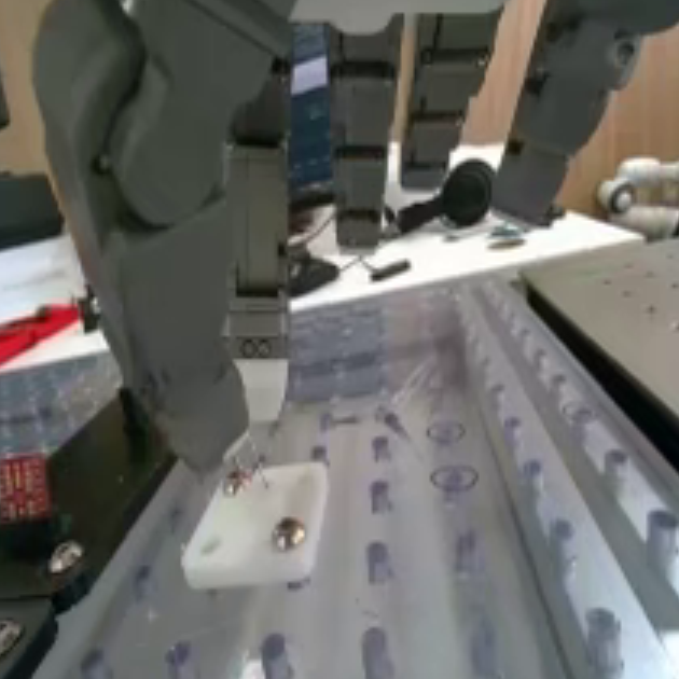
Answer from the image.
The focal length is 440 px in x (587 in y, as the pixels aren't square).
At which pixel can you see a white screw block, and how far away, in mm? -> (227, 554), 127 mm
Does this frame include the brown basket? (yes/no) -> no
Can you see whether point (622, 399) or point (619, 667) is farther from the camera? -> point (622, 399)
